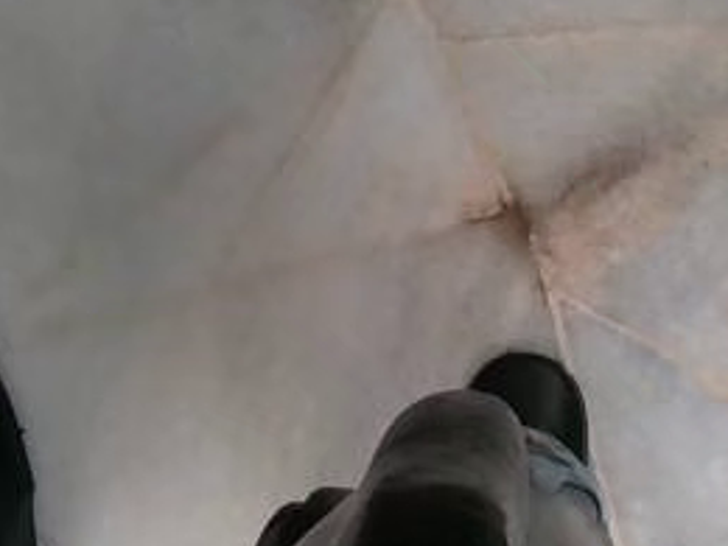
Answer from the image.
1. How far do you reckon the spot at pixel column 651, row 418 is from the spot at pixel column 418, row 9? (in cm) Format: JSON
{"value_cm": 25.6}
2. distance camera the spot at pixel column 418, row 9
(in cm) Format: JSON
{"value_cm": 62.9}
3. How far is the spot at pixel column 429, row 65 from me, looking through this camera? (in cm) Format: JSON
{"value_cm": 62.7}
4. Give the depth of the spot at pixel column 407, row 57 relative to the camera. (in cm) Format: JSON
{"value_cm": 63.0}
